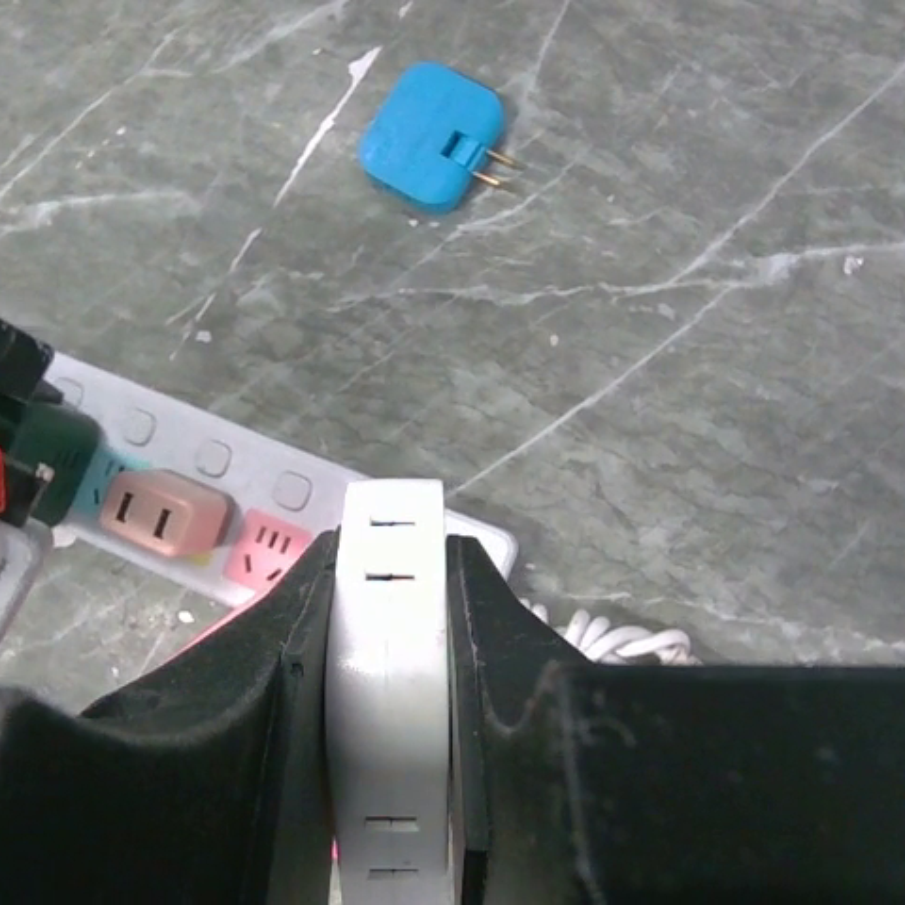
The longest side of the brown USB adapter is approximately 2 inches.
To fit around the blue two-pin plug, the fingers should spread 2 inches.
The depth of the power strip near (283,485) is 15 inches.
